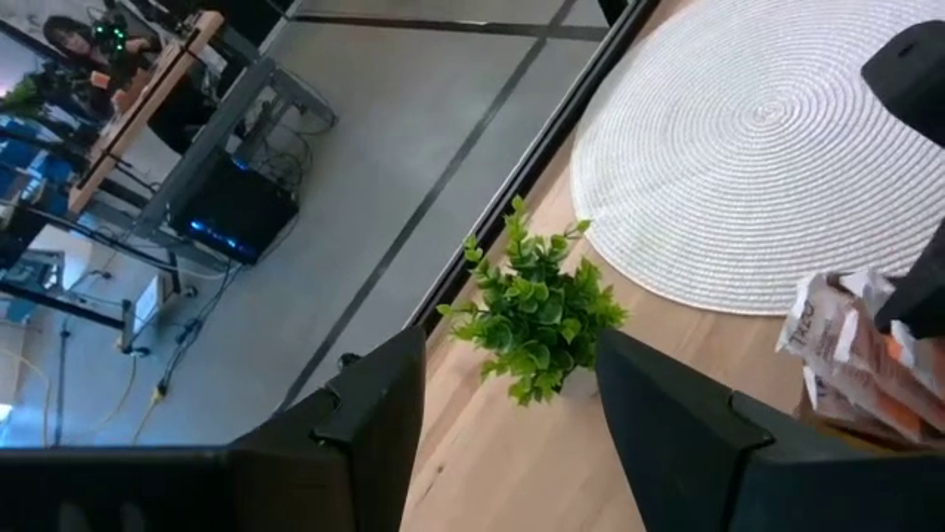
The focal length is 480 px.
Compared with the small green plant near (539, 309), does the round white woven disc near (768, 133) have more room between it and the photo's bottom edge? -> Yes.
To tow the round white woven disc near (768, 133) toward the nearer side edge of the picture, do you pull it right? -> Yes.
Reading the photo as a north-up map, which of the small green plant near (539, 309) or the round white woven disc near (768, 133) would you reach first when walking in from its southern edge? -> The small green plant.
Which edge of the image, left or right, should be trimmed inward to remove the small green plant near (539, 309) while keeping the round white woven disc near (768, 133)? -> Left.
